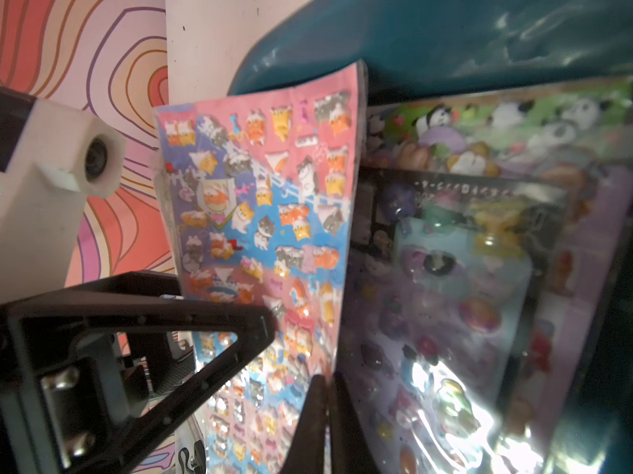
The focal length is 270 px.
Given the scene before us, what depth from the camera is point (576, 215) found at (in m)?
0.063

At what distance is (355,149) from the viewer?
8.4cm

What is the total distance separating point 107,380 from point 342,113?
12.9 centimetres

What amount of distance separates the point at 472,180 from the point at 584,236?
0.095ft

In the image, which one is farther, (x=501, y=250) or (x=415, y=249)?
(x=415, y=249)

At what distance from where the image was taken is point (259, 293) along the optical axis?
0.420 ft

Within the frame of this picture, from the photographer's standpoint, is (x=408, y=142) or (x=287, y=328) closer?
(x=408, y=142)

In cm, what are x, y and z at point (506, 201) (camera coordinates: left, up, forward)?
(-5.3, 0.9, 7.2)

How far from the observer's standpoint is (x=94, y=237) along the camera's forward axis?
0.493 metres

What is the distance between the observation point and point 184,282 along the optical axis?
0.482 feet

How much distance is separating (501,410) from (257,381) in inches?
4.26

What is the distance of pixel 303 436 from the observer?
0.066 m

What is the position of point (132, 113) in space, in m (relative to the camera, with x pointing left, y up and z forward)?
(0.329, 0.208, 0.490)

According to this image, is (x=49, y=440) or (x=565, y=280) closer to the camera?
(x=565, y=280)

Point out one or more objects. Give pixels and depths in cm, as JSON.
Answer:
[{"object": "black-bordered sheet", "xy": [465, 262], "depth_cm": 8.4}, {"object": "panda sheet", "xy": [513, 123], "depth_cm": 6.7}]

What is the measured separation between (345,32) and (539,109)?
0.060 m

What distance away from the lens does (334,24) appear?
0.280ft

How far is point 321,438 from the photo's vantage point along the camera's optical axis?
6.6 cm
